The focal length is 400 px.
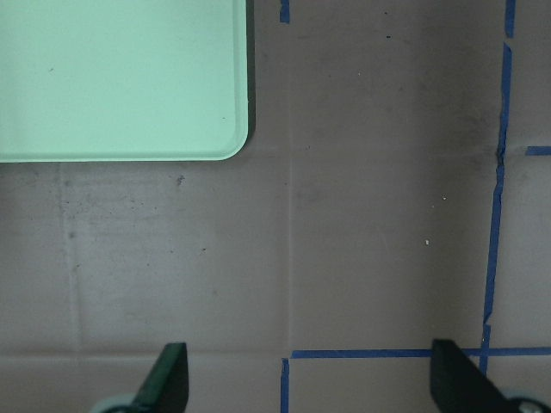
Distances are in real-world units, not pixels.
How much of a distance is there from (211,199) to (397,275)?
22.8 centimetres

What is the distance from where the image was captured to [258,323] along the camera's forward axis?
1.522 ft

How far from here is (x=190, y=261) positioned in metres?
0.451

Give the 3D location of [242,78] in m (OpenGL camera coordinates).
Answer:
(-0.036, 0.136, -0.419)

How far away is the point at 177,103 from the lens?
0.423 m

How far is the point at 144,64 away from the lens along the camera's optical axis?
0.416 m

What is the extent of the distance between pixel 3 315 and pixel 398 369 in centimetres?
46.4

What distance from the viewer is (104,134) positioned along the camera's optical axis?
42.6 centimetres

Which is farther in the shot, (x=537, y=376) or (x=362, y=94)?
(x=537, y=376)

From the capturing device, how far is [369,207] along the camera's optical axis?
44.4cm

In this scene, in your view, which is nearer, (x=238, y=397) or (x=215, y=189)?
(x=215, y=189)

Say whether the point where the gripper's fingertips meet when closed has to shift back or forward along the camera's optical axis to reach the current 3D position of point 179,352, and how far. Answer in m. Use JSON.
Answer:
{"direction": "back", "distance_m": 0.024}

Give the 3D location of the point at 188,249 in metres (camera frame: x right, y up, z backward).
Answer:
(-0.099, -0.047, -0.449)

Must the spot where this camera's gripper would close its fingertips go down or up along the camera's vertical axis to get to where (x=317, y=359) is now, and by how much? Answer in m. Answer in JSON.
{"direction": "down", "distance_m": 0.121}

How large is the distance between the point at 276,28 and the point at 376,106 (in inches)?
5.20

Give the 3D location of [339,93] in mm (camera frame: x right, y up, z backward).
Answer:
(67, 122, -424)

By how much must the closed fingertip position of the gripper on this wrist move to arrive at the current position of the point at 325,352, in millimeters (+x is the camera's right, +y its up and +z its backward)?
(45, -112, -310)

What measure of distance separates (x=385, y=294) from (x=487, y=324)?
0.419 ft

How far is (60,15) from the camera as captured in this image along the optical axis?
1.330 feet

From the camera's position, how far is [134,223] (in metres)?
0.443

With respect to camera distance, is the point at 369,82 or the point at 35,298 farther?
the point at 35,298

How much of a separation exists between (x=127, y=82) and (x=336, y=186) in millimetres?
247

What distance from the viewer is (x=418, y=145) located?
0.434 metres

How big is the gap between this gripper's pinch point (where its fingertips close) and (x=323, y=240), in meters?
0.292

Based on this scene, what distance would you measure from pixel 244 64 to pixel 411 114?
185 mm
